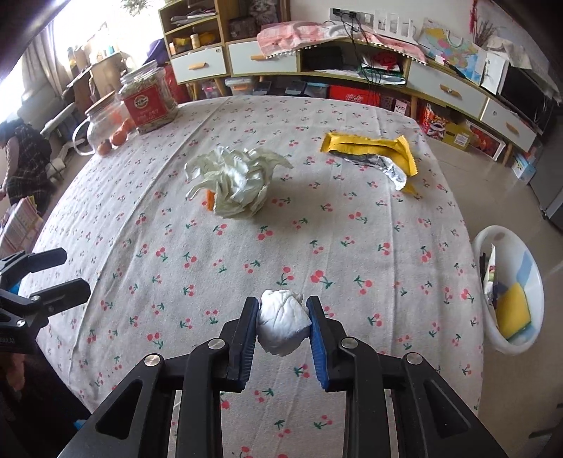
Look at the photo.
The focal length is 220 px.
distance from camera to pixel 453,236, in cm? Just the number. 18.9
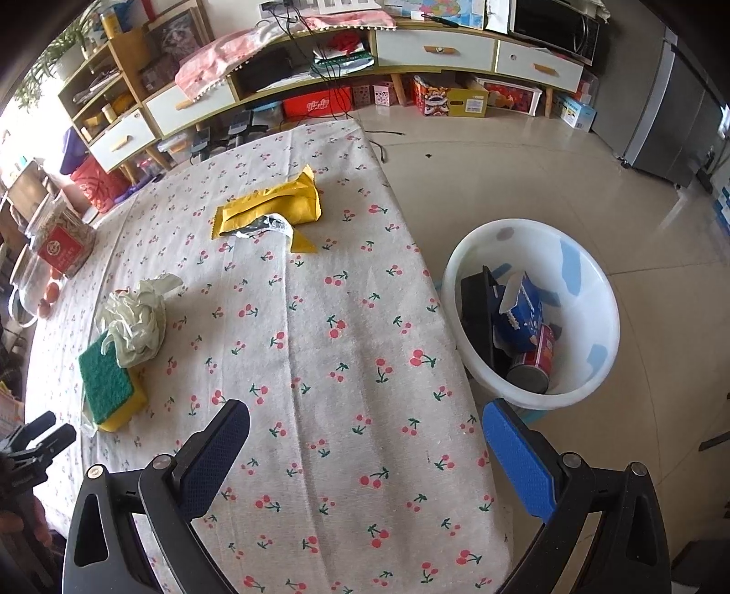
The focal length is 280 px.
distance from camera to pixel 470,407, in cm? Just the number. 18.0
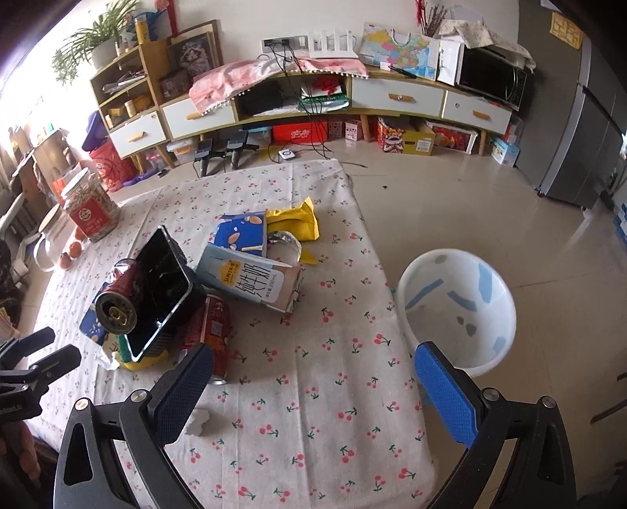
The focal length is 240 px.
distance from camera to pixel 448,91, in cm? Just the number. 78.5
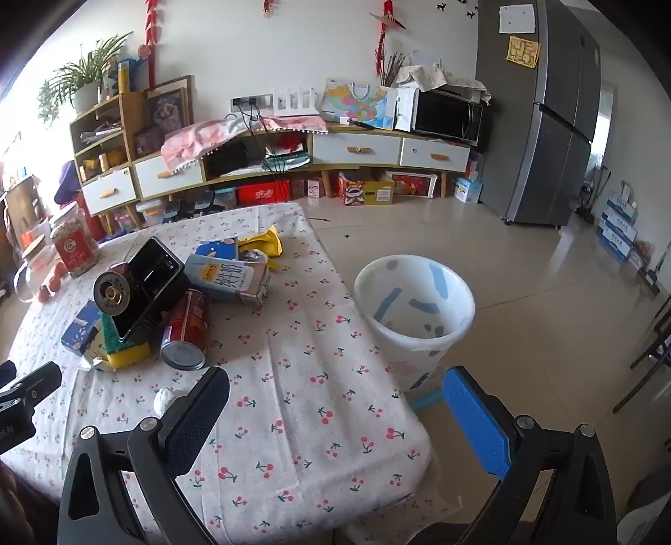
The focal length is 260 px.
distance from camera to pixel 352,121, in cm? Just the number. 111.5
